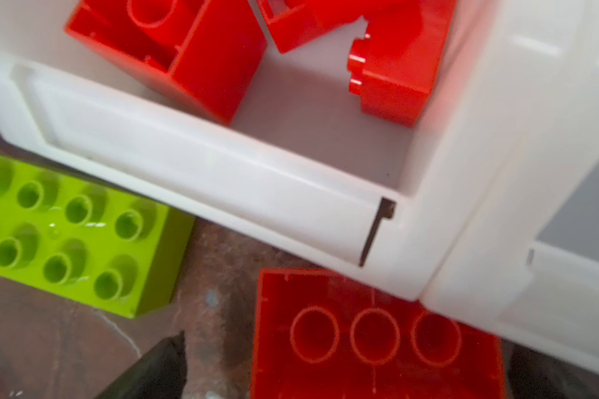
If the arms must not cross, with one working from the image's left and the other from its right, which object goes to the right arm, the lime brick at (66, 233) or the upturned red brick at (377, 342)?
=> The upturned red brick.
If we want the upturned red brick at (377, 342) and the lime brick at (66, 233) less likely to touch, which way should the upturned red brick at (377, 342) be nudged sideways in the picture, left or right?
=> Right.
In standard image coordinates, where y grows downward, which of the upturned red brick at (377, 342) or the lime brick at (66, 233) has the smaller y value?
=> The lime brick.
